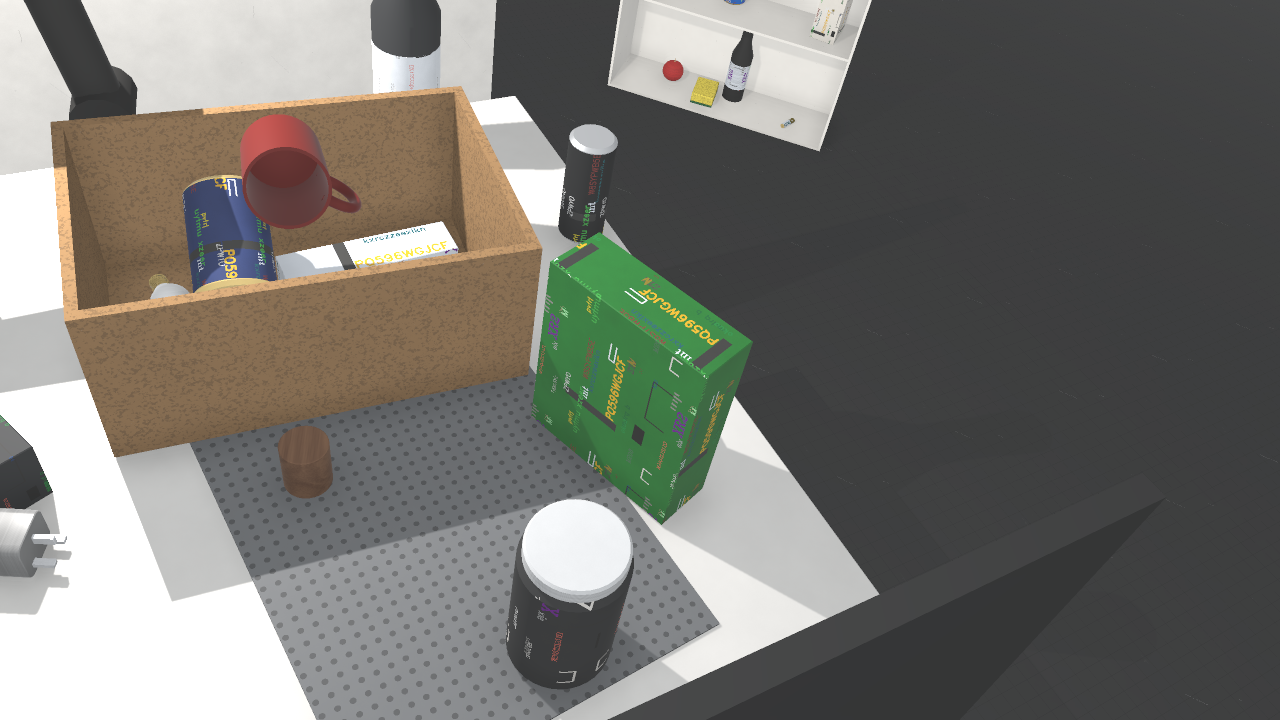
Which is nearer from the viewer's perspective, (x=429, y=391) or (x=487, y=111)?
(x=429, y=391)

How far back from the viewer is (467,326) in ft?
3.061

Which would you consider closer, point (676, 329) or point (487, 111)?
point (676, 329)

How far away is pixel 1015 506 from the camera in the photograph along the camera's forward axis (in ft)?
6.724

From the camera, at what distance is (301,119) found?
99.4cm

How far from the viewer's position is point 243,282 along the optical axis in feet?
2.995

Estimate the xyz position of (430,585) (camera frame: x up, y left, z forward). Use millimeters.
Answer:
(-189, 176, 844)

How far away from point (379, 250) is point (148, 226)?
228 millimetres

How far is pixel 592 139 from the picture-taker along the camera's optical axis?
1.087 m

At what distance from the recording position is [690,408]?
806mm

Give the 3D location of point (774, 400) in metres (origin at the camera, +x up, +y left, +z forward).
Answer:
(-0.086, -0.287, 2.144)

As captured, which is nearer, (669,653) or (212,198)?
(669,653)

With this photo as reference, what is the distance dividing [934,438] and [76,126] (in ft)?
5.637

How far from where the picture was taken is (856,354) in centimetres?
228.0

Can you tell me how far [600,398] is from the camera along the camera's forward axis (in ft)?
2.907

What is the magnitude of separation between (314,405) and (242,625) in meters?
0.215

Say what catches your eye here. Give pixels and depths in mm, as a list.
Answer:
- mug (288, 175): 965 mm
- plug (25, 542): 777 mm

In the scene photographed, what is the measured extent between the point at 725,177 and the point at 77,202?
1937 millimetres
